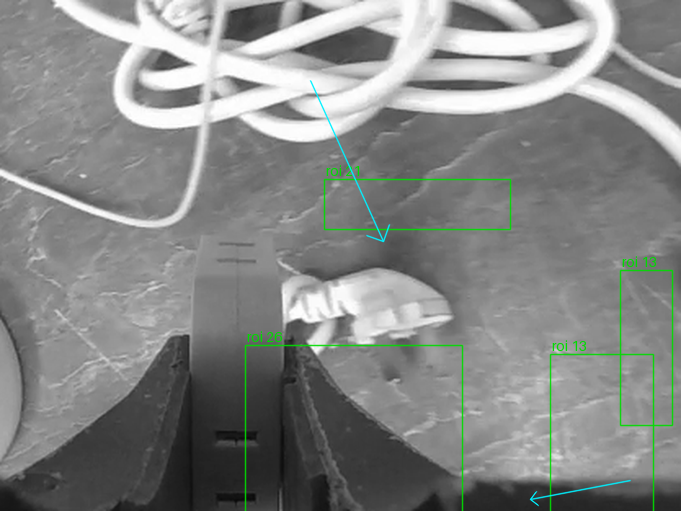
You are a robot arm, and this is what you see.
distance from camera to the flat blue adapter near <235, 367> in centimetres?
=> ~11.9 centimeters
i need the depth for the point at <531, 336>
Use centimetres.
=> ~25.8 centimeters
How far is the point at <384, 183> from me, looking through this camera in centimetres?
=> ~26.3 centimeters
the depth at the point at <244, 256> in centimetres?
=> ~13.9 centimeters
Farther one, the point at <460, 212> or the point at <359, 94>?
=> the point at <460, 212>
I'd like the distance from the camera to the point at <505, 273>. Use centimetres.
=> ~25.9 centimeters
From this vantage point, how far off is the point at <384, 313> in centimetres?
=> ~23.8 centimeters
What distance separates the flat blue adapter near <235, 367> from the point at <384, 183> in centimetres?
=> ~15.4 centimeters
